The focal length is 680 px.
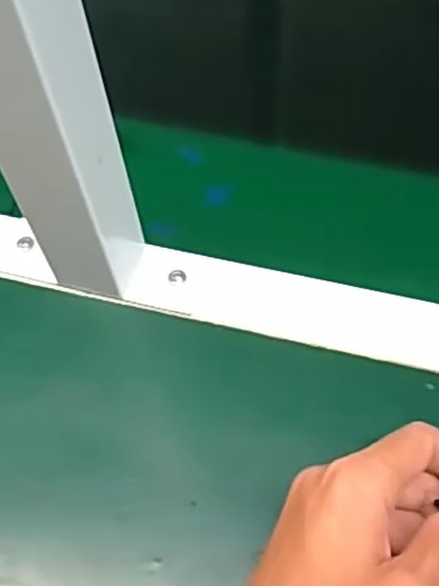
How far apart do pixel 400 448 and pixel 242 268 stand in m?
0.16

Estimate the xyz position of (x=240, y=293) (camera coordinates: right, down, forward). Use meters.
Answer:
(0.013, 0.000, 0.394)

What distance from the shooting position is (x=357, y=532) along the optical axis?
252 millimetres

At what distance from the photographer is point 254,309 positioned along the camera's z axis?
38.9 cm

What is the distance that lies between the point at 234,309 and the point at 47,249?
0.350 feet

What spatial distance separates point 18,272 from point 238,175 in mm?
146

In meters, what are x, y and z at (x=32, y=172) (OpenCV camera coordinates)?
(-0.082, -0.054, 0.303)

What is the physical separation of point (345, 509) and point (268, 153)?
0.24m

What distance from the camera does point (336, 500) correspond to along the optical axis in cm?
25.9

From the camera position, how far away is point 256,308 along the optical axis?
390 mm

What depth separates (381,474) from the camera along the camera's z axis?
26.6cm

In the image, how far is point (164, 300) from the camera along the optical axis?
38.8 cm

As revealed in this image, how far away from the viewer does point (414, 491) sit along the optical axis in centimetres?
30.9

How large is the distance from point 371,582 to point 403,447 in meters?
0.06

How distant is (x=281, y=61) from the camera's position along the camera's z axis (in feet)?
2.52

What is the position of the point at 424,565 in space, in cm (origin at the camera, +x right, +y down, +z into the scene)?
(7.6, 10.0, 25.8)

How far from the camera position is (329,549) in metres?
0.25
